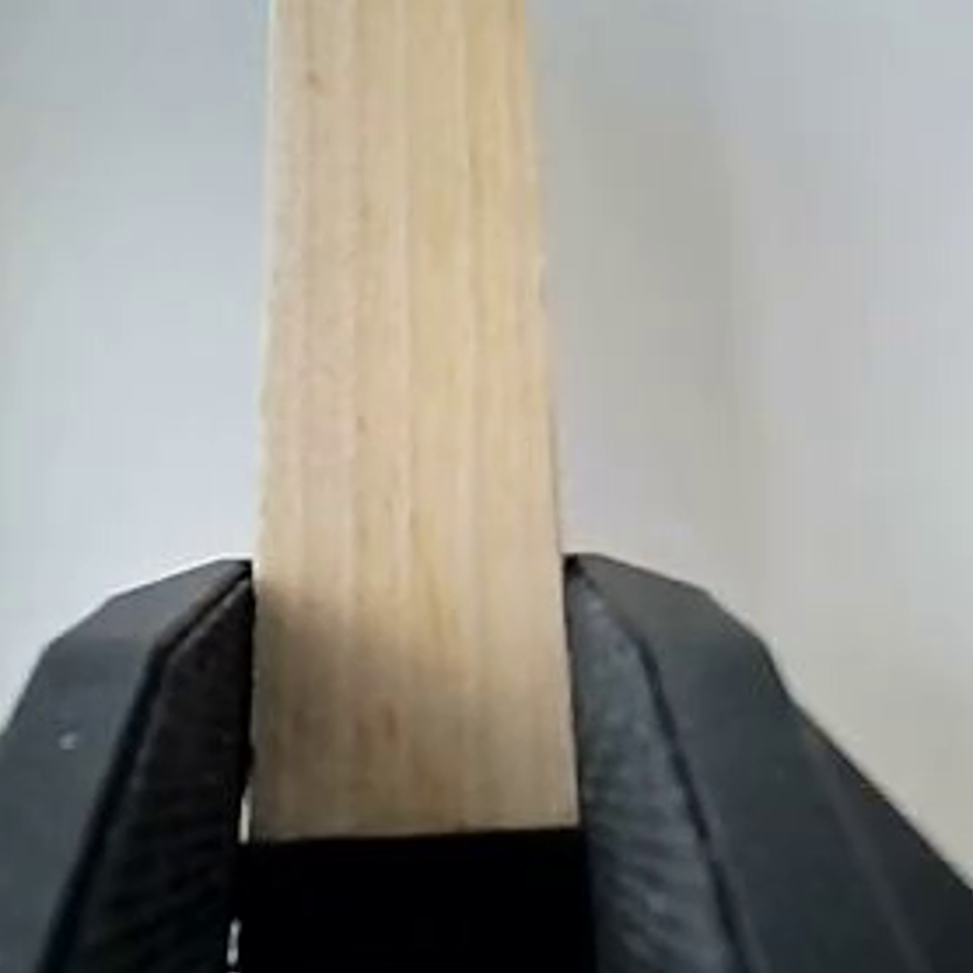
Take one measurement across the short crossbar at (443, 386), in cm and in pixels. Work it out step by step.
Real size ≈ 2.7 cm
Endpoints: (265, 393), (549, 383)
Size in pixels = √((549 - 265)² + (393 - 383)²) = 284 px
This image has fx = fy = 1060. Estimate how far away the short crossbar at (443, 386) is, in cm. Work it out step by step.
Distance from the camera = focal length × real size / size in pixels = 1060 × 2.7 / 284 = 10.1 cm
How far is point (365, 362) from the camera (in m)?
0.102
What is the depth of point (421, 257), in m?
0.105
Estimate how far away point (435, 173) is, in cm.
10.8
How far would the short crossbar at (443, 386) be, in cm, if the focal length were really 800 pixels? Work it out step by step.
Distance from the camera = focal length × real size / size in pixels = 800 × 2.7 / 284 = 7.6 cm
